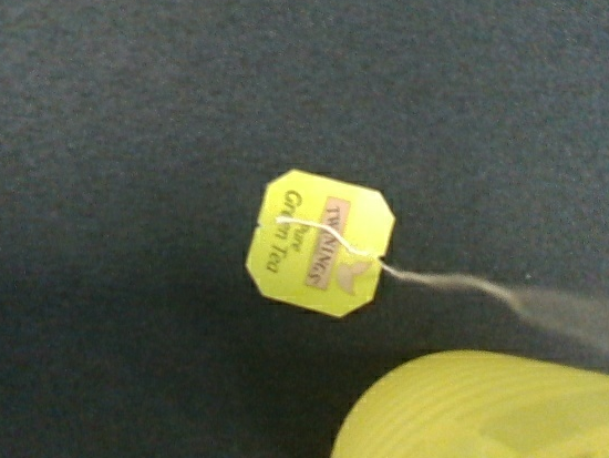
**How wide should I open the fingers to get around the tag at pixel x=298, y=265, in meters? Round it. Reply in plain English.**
In reality, the tag at pixel x=298, y=265 is 0.03 m wide.

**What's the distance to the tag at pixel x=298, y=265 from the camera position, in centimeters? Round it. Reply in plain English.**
The tag at pixel x=298, y=265 sits 15 cm from the camera.

